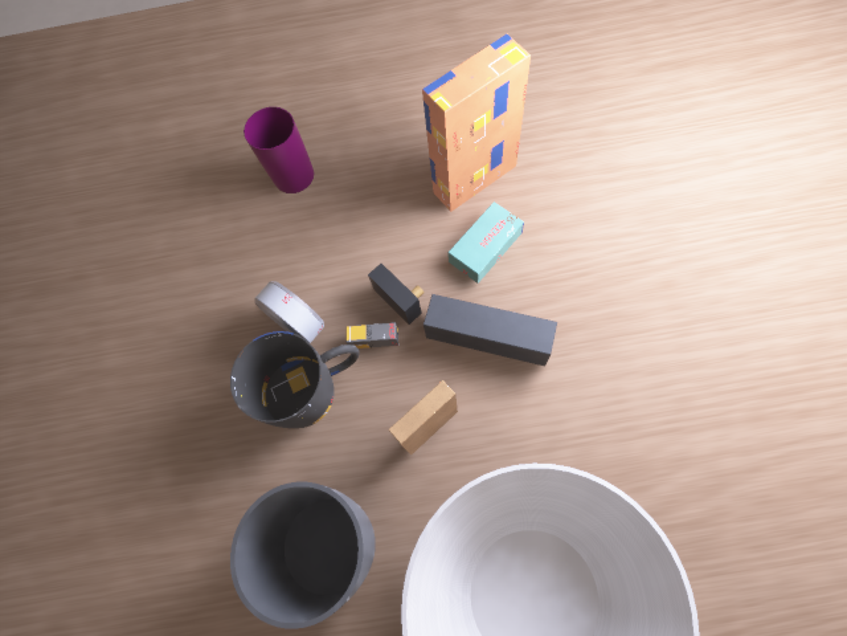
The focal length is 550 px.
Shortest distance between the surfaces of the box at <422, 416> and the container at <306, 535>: 7 centimetres
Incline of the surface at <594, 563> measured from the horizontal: 57 degrees
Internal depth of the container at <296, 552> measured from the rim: 12 centimetres
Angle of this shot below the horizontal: 70 degrees
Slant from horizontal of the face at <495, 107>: 90 degrees
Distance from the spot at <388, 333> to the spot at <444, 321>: 7 centimetres
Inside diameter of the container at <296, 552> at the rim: 12 centimetres
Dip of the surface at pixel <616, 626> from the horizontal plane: 59 degrees
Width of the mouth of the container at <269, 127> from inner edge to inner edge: 6 centimetres
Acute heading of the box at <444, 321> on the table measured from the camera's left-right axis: 15 degrees
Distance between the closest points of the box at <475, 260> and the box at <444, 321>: 5 centimetres
